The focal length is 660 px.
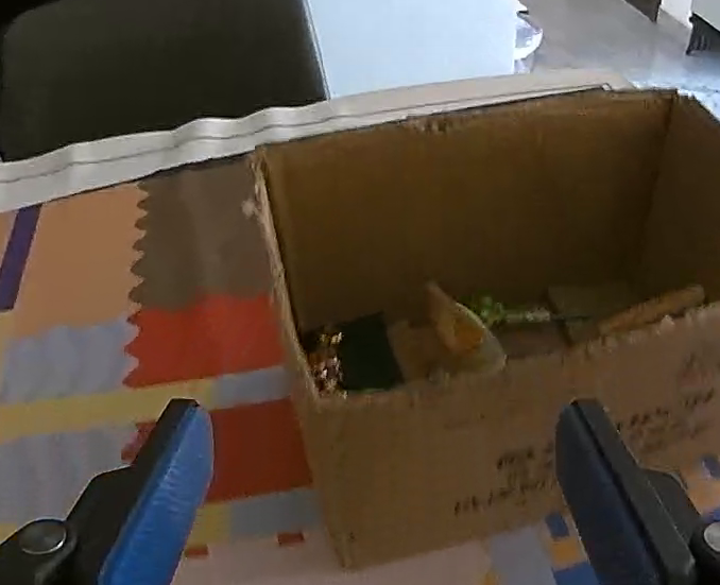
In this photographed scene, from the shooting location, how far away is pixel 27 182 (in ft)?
1.88

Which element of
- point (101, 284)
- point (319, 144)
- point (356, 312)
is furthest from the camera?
point (101, 284)

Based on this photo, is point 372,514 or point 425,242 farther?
point 425,242

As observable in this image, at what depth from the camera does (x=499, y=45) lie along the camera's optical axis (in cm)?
143.9

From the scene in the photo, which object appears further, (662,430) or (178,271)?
(178,271)

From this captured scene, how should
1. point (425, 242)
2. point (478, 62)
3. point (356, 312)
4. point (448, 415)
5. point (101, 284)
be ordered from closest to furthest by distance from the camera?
point (448, 415) < point (425, 242) < point (356, 312) < point (101, 284) < point (478, 62)

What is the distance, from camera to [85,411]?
1.247 feet

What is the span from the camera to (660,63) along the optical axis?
227.9cm

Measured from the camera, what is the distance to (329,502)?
240 millimetres

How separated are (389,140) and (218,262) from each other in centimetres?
21.2

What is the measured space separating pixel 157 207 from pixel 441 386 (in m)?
0.40

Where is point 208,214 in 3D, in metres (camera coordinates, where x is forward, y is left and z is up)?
(0.513, 0.122, 0.061)

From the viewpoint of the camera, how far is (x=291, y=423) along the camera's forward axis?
36.8cm

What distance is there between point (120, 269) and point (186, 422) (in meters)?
0.40

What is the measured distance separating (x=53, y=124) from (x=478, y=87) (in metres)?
0.48

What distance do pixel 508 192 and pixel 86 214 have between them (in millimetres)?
369

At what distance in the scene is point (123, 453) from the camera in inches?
14.05

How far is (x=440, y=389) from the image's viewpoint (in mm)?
196

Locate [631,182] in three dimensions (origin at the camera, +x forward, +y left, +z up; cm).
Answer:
(35.1, -15.7, 6.2)

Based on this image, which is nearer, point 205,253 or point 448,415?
point 448,415

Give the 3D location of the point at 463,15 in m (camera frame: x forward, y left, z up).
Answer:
(1.368, -0.232, 0.624)

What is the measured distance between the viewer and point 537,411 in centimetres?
22.0

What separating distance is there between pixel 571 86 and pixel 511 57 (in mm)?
915
